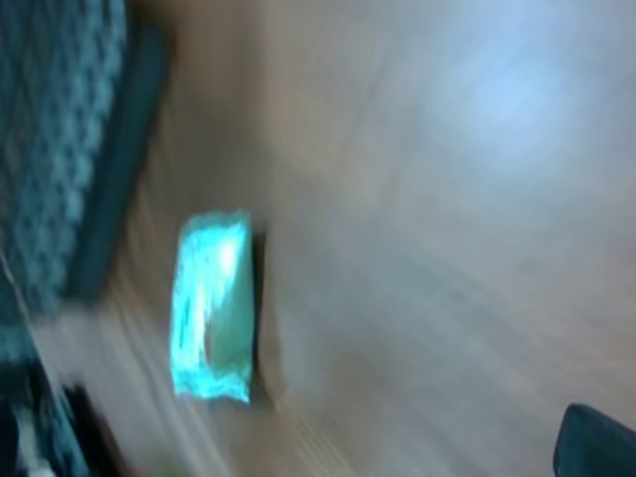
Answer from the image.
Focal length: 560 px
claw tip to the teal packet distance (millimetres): 294
